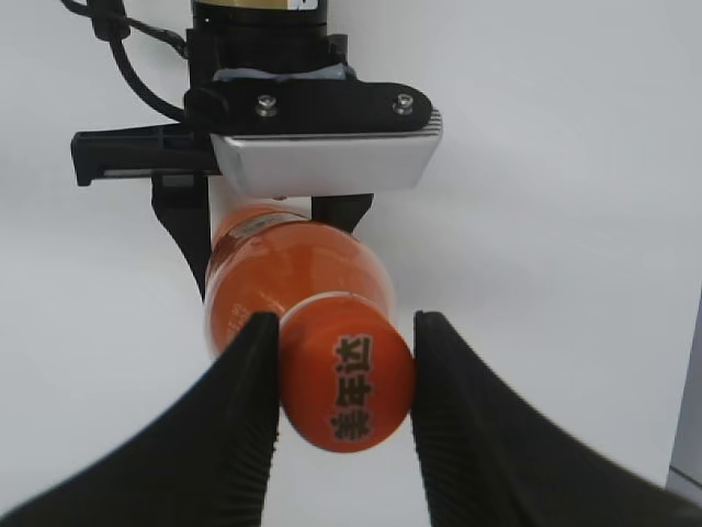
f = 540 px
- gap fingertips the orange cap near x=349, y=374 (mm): 14
